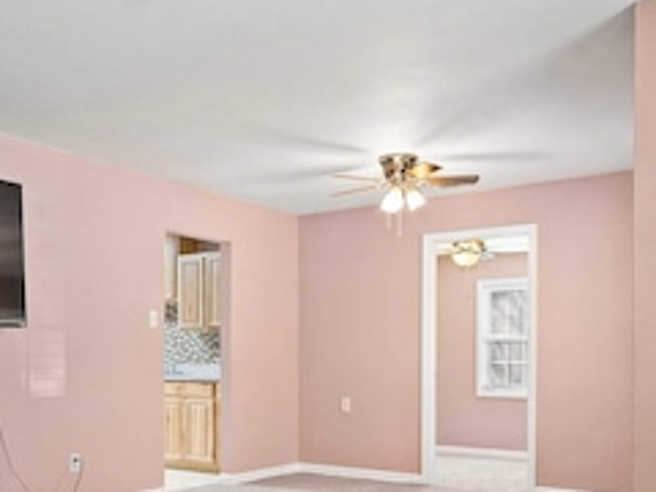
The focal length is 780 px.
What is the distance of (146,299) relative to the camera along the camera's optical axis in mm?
6044

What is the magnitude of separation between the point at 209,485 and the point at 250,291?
5.95 feet

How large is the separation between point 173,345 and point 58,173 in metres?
3.35

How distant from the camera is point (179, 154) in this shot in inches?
221

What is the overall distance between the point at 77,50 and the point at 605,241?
4.42 metres

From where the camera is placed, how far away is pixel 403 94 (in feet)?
14.7

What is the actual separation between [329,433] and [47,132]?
397 cm

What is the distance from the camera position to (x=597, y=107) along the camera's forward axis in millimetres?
4814

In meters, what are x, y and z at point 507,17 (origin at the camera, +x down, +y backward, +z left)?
(-0.94, -3.60, -0.73)

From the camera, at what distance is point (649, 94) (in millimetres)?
3385

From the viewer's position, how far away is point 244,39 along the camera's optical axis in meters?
3.70

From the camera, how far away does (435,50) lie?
3.92m

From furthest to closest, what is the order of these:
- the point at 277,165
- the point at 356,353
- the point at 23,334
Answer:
the point at 356,353 → the point at 277,165 → the point at 23,334

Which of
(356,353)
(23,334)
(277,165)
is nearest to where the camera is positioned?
(23,334)

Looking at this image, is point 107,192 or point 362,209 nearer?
point 107,192

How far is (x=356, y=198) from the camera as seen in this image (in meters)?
7.16

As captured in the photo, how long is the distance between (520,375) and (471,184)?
12.6ft

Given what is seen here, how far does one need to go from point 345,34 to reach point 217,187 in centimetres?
317

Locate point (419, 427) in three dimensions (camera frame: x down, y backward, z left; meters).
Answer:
(1.65, -6.98, -0.79)

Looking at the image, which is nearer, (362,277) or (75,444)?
(75,444)

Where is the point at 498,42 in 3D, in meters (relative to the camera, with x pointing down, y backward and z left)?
(-0.90, -3.86, -0.75)

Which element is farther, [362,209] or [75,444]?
[362,209]

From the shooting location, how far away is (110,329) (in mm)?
5685
